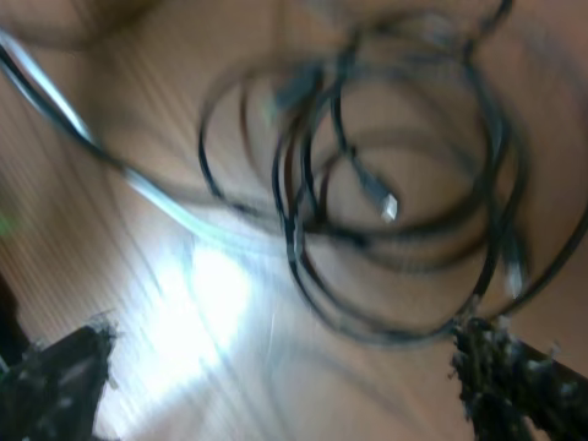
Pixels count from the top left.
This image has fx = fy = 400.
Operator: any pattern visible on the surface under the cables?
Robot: Yes, there are thin dark lines running across it, like seams between boards.
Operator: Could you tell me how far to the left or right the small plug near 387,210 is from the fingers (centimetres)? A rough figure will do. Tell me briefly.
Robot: Around 7 cm to the right.
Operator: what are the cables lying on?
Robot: a shiny brownish, wood-look surface
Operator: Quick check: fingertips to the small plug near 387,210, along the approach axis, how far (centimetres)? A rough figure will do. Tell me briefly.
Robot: 15 cm from the fingertips.
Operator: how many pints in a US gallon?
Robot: There are 8 US pints in a US gallon.
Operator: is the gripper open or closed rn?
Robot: It's open, with the two fingers spread apart at the bottom corners.
